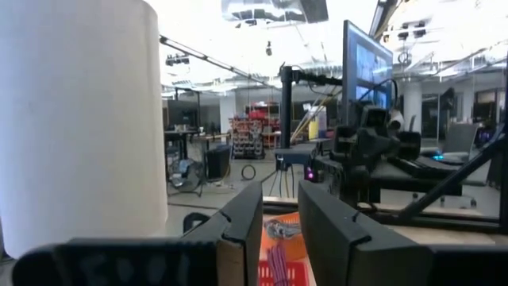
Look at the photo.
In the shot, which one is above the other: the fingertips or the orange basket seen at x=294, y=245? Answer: The fingertips
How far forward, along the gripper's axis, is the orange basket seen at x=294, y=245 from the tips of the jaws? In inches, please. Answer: Approximately 9.2 inches
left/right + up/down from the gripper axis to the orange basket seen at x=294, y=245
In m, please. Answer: 0.049 meters to the right; 0.233 meters down
